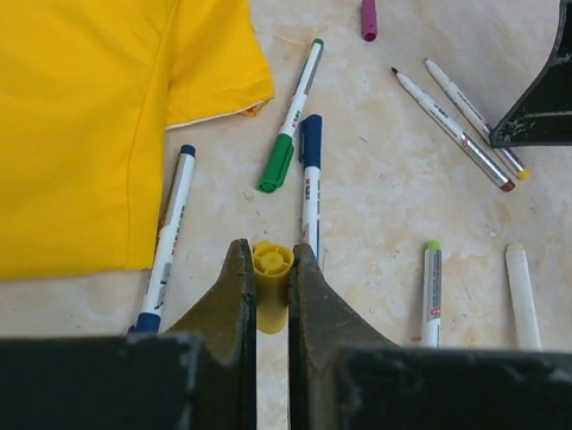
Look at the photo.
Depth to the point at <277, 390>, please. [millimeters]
112 millimeters
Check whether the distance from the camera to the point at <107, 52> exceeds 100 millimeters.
Yep
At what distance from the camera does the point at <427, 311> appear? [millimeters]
284 millimeters
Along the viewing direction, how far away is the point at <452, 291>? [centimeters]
31.2 centimeters
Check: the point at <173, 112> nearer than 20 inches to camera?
Yep
